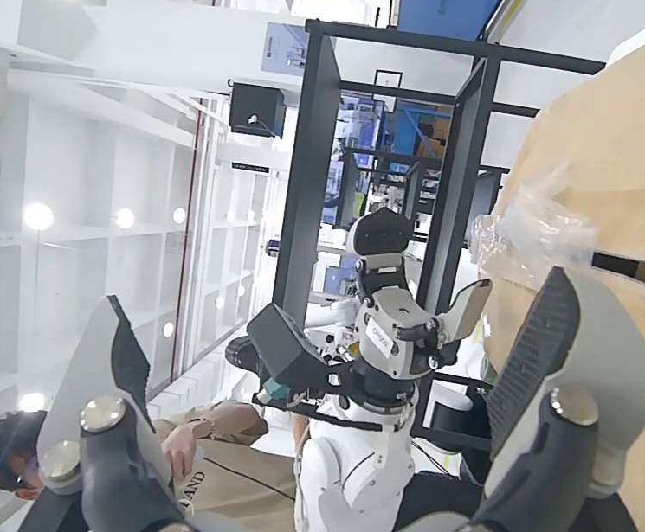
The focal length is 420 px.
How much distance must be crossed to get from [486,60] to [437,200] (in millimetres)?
405

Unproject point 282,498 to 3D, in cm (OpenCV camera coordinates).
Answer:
(-8.4, 48.6, 89.2)

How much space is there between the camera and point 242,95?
12.890 ft

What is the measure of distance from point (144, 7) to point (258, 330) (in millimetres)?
4564

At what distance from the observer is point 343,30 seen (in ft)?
2.53

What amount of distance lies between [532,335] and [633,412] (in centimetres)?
2.4

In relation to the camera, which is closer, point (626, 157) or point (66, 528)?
point (66, 528)

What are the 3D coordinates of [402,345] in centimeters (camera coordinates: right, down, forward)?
(5.9, 6.3, 31.9)

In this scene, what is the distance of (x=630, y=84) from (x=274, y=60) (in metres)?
4.01

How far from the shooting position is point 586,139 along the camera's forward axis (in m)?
0.26

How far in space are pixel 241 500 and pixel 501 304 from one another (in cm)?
75.1

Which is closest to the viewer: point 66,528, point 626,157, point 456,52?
point 66,528

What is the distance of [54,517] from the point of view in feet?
0.25

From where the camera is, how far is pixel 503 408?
9.0 cm

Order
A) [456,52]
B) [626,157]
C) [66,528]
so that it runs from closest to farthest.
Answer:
[66,528], [626,157], [456,52]

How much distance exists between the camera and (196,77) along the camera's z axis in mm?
3918

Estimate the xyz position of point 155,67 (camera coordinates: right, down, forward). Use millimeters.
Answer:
(-1590, -1847, 3947)

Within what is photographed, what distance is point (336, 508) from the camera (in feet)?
1.31

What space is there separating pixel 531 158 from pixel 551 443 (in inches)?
13.33

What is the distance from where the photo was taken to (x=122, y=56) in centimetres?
395.1

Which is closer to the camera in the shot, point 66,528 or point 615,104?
point 66,528

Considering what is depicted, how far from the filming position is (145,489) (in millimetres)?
70

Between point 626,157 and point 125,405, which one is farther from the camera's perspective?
point 626,157
